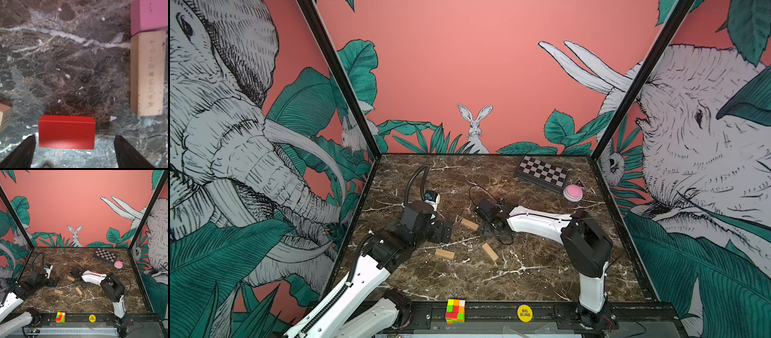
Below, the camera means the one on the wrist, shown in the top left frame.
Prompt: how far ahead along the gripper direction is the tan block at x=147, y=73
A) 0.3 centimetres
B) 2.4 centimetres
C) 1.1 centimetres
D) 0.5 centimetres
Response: B

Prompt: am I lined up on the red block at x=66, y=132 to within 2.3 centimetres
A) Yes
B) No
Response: A

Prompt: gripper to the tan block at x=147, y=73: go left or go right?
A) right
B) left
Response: A

